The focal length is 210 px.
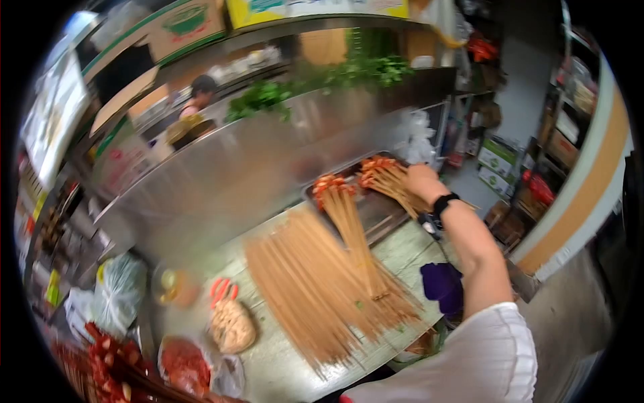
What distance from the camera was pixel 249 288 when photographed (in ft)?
1.659

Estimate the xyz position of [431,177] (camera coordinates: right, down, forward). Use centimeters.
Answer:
(23.9, -6.0, 42.2)

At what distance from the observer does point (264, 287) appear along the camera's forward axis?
50.2 centimetres

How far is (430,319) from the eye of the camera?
0.386 metres

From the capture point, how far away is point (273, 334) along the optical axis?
1.376ft

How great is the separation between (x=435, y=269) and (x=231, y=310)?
532 millimetres

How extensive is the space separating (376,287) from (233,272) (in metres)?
0.409

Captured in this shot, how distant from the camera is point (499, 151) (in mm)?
1446

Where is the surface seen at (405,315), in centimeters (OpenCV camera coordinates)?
(18.7, 26.1, 40.7)

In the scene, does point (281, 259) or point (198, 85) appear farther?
point (198, 85)

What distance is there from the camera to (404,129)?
2.644 ft

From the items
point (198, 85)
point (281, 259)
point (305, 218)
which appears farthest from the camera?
point (198, 85)

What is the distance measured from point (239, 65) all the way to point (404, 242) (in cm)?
218.7

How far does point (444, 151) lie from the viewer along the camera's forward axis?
124.0 cm

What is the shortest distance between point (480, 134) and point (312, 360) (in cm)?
244.8

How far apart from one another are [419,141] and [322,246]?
2.055ft

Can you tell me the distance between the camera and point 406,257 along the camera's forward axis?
20.15 inches

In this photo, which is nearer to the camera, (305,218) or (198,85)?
(305,218)

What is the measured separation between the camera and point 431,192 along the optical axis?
0.392 meters

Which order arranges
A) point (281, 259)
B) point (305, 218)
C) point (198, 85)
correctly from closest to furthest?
point (281, 259)
point (305, 218)
point (198, 85)

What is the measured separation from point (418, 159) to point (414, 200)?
39.1 centimetres

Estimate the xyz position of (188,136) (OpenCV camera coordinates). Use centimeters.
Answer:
(-39.5, -19.3, 47.1)
